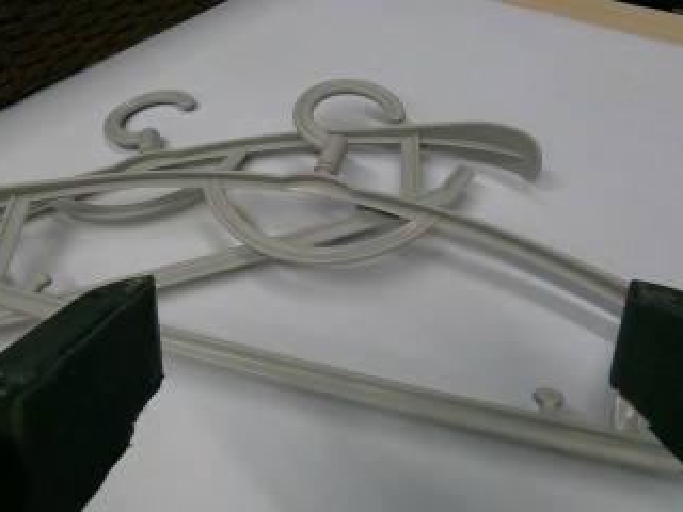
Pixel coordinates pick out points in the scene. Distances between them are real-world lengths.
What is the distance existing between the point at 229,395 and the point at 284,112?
203 mm

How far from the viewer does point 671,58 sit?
32.0 centimetres

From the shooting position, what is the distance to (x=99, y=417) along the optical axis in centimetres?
6.7

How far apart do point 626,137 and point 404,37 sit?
0.617 feet

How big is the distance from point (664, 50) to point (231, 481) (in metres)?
0.388

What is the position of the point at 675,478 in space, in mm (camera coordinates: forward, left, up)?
(159, -115, -77)

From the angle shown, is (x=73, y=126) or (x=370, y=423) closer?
(x=370, y=423)

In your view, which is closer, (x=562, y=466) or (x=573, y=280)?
(x=562, y=466)

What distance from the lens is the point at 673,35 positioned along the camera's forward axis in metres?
0.374

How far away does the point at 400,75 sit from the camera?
33.8cm

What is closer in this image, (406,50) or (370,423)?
(370,423)

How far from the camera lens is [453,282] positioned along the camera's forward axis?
0.219 m

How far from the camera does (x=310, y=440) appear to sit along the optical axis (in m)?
0.179

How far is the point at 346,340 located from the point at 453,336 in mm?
46

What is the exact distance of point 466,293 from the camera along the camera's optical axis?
0.215m

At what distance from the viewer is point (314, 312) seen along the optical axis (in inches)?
8.50

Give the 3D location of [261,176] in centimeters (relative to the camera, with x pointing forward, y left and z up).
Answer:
(26.0, 4.5, 4.5)

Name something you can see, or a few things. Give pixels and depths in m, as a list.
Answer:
- bottom bar (400, 389): 0.187 m
